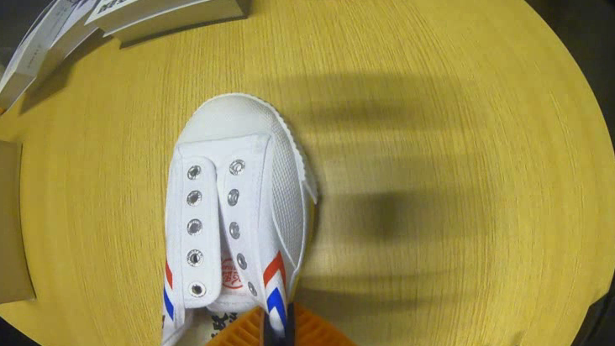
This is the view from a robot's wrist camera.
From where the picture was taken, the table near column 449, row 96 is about 20.1 cm away.
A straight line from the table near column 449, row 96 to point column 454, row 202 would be 9.9 cm long.
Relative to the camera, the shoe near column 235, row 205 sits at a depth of 13.4 cm.
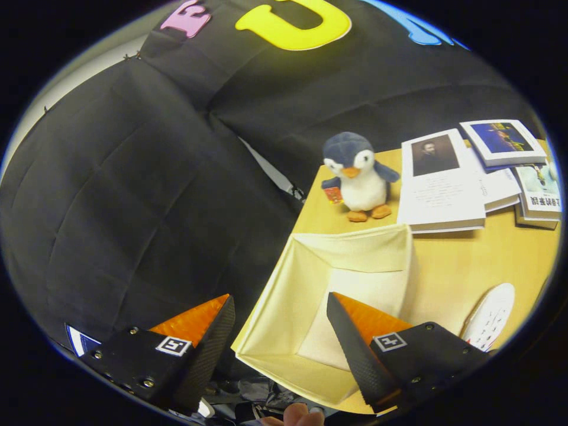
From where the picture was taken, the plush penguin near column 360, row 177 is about 36.9 cm away.
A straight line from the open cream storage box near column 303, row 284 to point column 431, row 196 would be 30.2 cm long.
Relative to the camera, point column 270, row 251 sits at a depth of 102.4 cm.
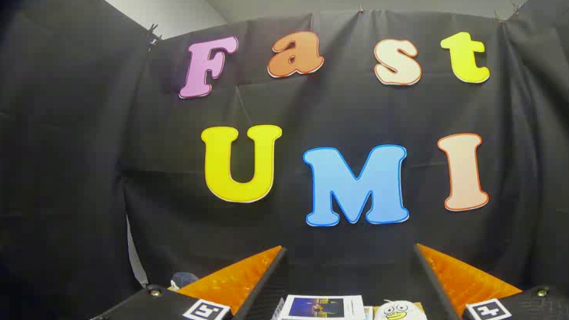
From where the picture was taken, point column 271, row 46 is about 105.9 cm away.
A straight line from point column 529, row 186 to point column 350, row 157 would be 67.4 cm long.
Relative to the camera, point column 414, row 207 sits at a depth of 78.0 cm.
